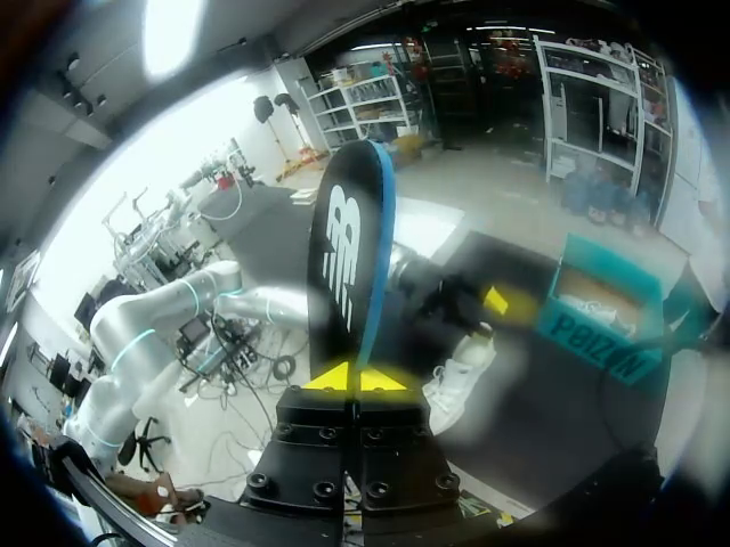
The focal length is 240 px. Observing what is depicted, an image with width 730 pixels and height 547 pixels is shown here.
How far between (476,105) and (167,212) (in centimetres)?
553.5

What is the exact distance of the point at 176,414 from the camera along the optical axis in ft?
5.07

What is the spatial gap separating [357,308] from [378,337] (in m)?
0.61

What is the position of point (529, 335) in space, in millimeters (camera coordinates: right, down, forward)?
(470, 162, 523)

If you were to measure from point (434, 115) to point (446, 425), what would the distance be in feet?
13.20

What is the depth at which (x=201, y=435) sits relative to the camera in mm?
1345

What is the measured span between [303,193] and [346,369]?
1601 mm

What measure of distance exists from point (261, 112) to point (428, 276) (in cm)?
478.6

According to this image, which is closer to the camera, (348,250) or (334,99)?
(348,250)

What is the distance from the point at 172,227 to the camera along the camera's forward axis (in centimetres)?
122.9

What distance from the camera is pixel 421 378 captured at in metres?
0.57

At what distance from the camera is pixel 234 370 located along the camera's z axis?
171.5 cm

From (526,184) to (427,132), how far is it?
176.8 centimetres

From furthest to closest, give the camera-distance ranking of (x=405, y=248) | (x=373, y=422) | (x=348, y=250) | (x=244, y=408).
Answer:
(x=244, y=408) → (x=405, y=248) → (x=348, y=250) → (x=373, y=422)

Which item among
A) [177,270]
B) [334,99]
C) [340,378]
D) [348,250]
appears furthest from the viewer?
[334,99]

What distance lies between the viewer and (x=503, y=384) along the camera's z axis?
472 millimetres

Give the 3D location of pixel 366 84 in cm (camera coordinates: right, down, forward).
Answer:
(13.6, -302.8, 292.5)

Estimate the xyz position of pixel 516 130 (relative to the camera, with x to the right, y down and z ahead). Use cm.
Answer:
(305.1, -281.9, 326.4)

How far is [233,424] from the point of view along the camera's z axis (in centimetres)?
137.6

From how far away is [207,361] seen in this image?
1.66 meters

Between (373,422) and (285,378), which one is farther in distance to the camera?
(285,378)

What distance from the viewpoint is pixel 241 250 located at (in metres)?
1.42
